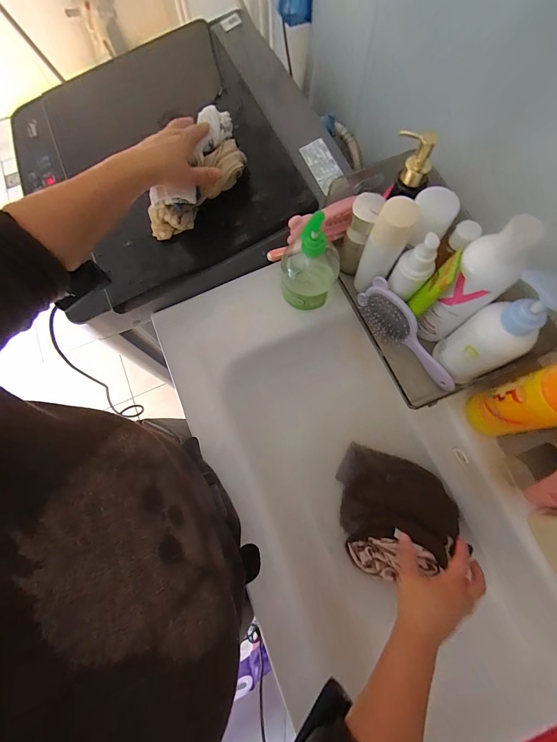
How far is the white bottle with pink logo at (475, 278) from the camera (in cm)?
37.1
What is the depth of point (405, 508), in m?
0.444
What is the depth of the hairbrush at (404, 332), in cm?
43.7
